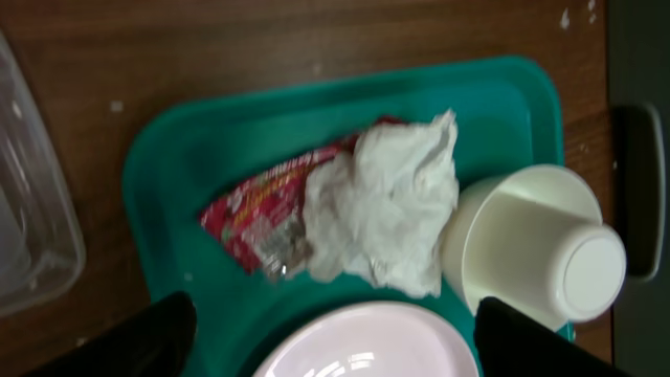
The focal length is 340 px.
tell me up or down in the wrist image to point at the white plate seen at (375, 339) -> down
how far is the white plate off the gripper centerline, left or right? In millimeters, please. Number only. Positive means right. -> 29
How far must the jaws travel forward to reach the level of the white plate? In millimeters, please. Number only. -> 103
How far forward of the tool tip is the teal tray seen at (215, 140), along the tool axis? In millimeters, please. Number only. -> 126
In the gripper frame, how far must I translate up or down so I'm aligned with the teal tray? In millimeters, please. Number only. Use signs: + is down. -> -9
Which direction and how far sideways to align the fingertips with the teal tray? In millimeters, please. Number only. Positive means right. -> -72
